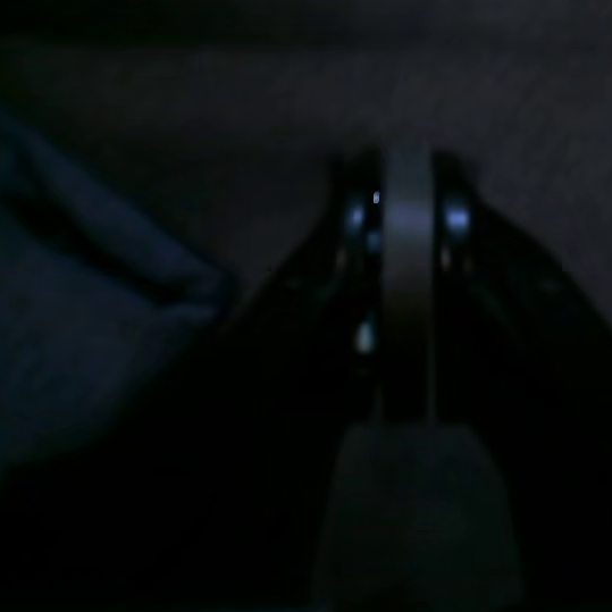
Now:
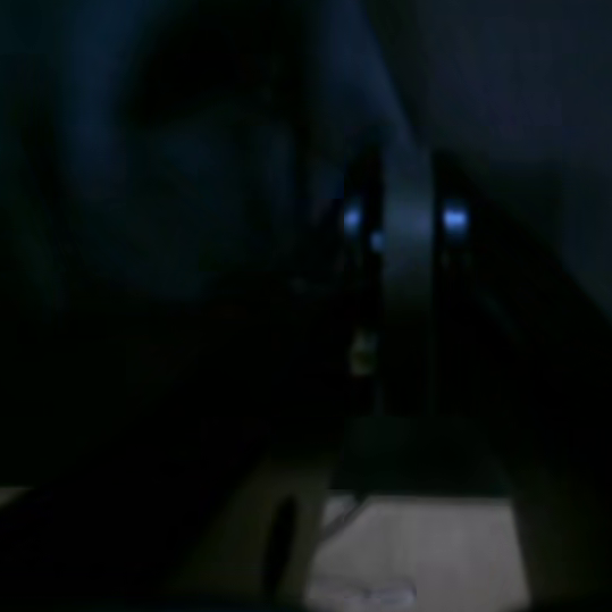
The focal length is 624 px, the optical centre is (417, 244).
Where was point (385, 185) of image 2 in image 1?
on the gripper
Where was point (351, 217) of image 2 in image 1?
on the gripper
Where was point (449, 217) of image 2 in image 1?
on the gripper
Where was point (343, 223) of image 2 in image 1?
on the gripper
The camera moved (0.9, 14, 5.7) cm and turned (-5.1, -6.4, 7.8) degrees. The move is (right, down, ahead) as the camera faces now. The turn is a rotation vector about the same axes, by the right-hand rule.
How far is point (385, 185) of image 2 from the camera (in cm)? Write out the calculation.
In image 1: it moves with the camera, so can't triangulate
Depth by eye ≈ 9.4 cm
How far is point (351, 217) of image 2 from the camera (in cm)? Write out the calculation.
In image 1: it moves with the camera, so can't triangulate
Depth by eye ≈ 8.9 cm
